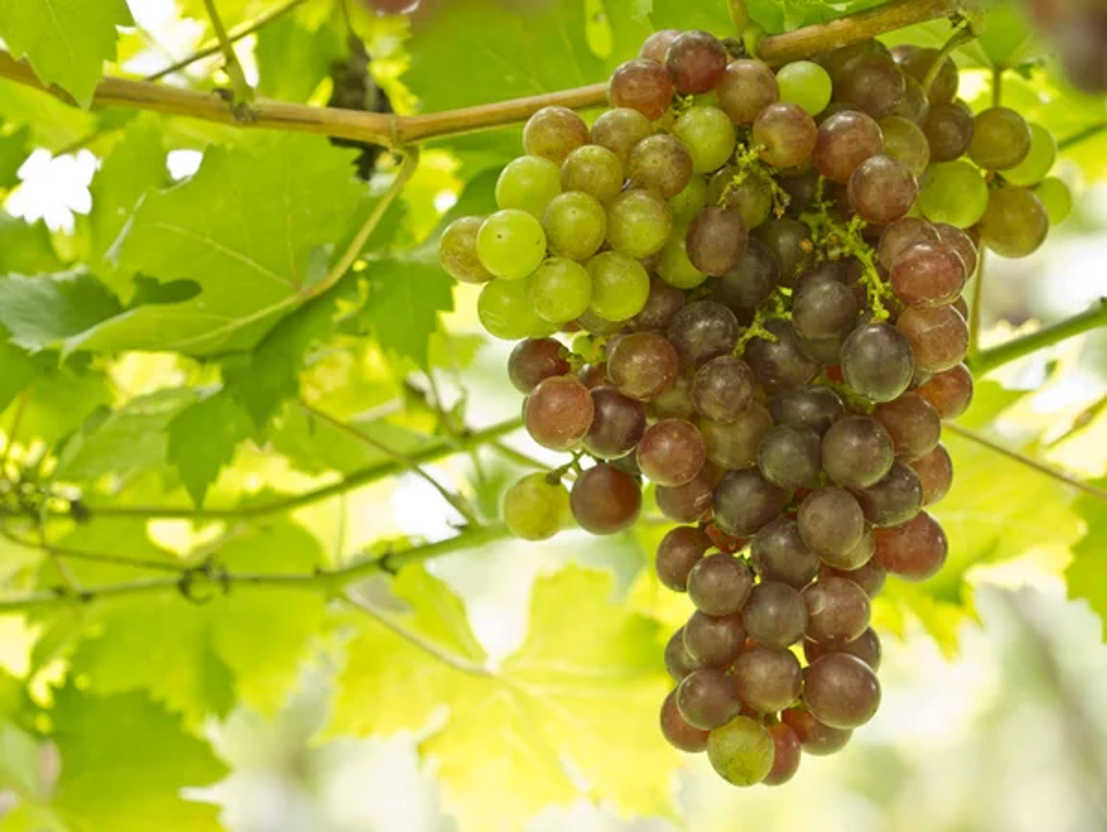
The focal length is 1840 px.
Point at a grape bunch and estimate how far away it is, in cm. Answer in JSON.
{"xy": [757, 353], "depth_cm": 48.4}
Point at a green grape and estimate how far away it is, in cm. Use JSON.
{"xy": [510, 312], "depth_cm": 49.3}
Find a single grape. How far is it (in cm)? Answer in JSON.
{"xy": [877, 362], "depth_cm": 45.7}
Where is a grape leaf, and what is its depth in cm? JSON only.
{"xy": [233, 246], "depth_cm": 64.0}
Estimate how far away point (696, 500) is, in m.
0.50
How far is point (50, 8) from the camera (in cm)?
56.8
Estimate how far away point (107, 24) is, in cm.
57.2
